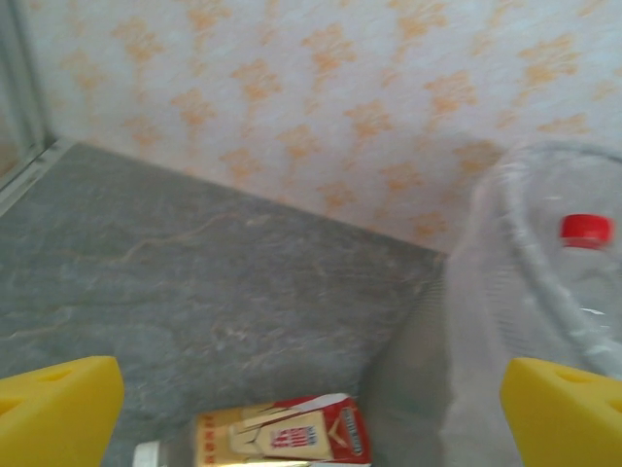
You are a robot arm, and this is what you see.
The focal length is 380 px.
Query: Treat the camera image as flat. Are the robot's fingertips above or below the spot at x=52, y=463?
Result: above
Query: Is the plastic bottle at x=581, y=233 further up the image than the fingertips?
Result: yes
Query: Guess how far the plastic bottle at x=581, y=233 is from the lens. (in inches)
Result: about 11.0 in
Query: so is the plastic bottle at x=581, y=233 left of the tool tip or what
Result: no
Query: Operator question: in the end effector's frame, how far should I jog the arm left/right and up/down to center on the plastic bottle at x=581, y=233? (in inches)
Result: 7.9 in right; 1.9 in down
